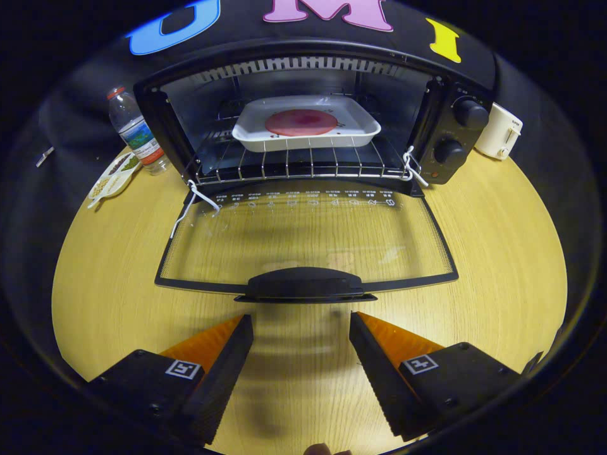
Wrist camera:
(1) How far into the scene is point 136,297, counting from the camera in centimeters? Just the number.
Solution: 16.2
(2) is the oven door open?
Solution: yes, it's open
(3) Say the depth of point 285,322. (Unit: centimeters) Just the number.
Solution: 15.9
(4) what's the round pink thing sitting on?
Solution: a white tray
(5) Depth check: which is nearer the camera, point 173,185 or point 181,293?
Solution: point 181,293
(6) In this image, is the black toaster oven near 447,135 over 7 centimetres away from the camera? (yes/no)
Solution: Yes.
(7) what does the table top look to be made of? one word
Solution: wood
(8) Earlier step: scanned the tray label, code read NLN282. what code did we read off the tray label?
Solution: NLN282
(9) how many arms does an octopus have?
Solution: eight
